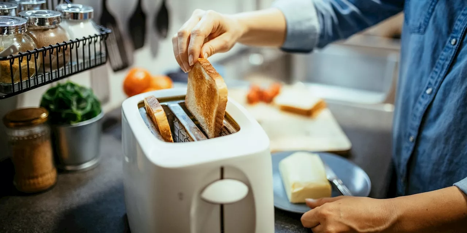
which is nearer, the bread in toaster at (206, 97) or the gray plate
bread in toaster
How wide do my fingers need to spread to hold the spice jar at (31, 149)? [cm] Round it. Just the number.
7
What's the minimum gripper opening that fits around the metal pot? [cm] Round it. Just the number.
13
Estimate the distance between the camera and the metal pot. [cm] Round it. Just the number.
111
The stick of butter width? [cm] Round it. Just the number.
8
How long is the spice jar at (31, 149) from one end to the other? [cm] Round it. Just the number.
14
